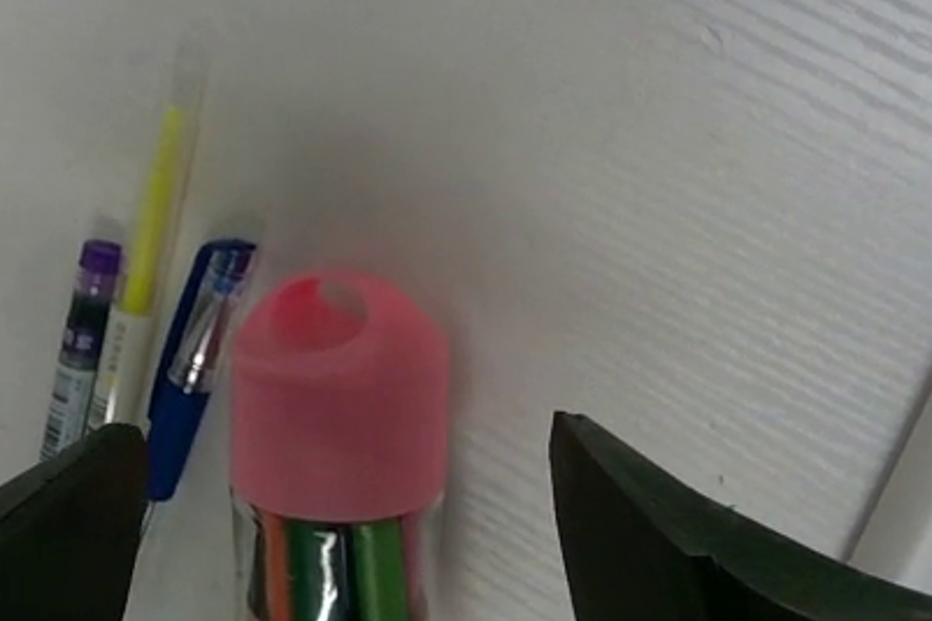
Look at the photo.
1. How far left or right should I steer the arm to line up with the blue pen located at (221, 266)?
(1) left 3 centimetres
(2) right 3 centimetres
1
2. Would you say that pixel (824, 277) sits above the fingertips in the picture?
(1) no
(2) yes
2
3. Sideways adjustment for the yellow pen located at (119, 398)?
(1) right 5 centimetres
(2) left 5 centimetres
2
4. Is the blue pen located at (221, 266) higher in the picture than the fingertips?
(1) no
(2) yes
2
